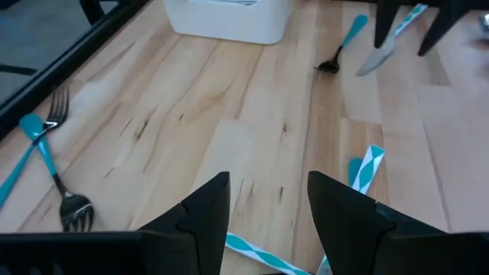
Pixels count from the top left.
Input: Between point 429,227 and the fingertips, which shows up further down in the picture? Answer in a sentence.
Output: In the picture, point 429,227 appears further down.
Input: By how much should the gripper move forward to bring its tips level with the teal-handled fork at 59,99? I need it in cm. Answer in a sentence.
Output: The remaining forward travel before the fingers are even with the teal-handled fork at 59,99 is 20.8cm.
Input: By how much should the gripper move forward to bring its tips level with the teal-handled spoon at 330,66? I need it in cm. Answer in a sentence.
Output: The remaining forward travel before the fingers are even with the teal-handled spoon at 330,66 is 24.9cm.
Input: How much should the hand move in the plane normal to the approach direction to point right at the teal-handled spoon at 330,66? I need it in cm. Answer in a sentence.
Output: The alignment correction needed for the teal-handled spoon at 330,66 in the gripper's own frame is 10.1cm to the right and 3.6cm up.
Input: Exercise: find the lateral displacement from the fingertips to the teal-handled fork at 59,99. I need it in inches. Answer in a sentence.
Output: The horizontal offset in the image from the tool tip to the teal-handled fork at 59,99 is 9.6in to the left.
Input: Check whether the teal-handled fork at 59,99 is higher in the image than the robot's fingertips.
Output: Yes.
